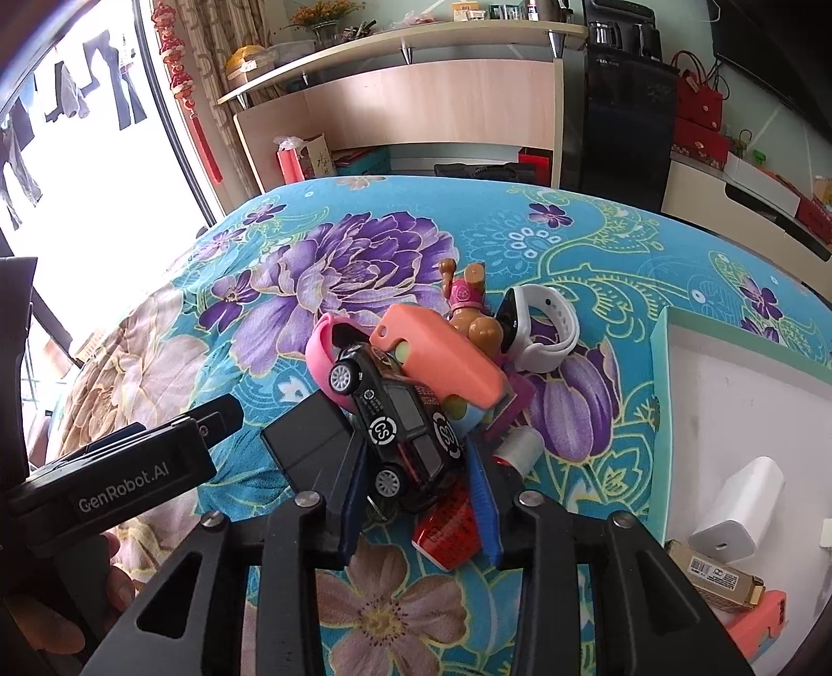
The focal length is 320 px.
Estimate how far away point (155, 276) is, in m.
0.332
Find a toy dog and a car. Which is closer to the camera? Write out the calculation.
Toy dog: pixel (466, 291), depth ≈ 16.9 cm
Car: pixel (417, 463), depth ≈ 10.8 cm
Depths: 10.8 < 16.9
Closer: car
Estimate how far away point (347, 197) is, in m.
0.356
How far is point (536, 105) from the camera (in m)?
0.880
